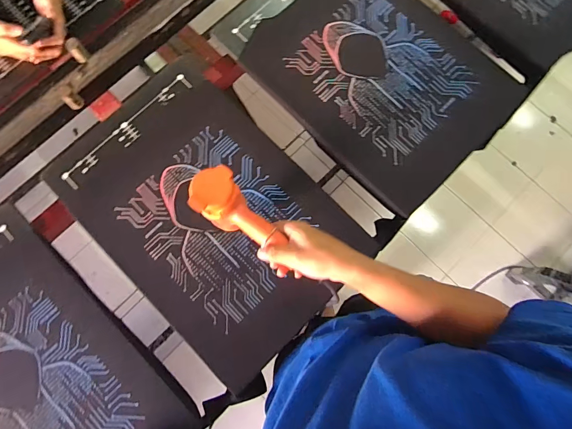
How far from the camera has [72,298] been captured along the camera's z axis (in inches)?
27.65

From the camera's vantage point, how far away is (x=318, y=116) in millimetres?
781

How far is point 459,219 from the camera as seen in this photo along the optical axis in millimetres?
1839

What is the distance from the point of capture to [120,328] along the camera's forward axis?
0.69m

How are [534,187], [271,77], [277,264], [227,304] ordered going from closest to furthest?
[277,264] < [227,304] < [271,77] < [534,187]

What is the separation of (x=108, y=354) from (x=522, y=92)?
3.672 ft

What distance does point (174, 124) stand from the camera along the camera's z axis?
75.7cm

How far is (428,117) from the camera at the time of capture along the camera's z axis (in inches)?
30.14

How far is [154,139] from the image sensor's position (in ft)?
2.47

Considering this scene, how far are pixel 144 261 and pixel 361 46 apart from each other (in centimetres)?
66.6

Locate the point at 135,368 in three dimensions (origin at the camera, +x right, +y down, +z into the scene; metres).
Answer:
(-0.294, 0.300, 0.679)

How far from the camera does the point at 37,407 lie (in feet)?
2.19

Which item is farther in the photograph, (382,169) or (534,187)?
(534,187)

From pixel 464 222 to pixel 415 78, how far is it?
126.6 cm

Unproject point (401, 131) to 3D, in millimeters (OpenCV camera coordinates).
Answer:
(252, -180, 759)

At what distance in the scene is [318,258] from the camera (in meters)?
0.44

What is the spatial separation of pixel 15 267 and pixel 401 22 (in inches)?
39.11

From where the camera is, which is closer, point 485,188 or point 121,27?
point 121,27

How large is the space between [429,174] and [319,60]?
1.166ft

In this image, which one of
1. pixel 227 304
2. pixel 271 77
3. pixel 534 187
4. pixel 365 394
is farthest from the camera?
pixel 534 187

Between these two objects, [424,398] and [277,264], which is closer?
[424,398]

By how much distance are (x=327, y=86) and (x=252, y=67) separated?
0.579 ft

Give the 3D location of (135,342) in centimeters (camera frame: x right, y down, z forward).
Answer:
(-30.0, 25.3, 69.3)
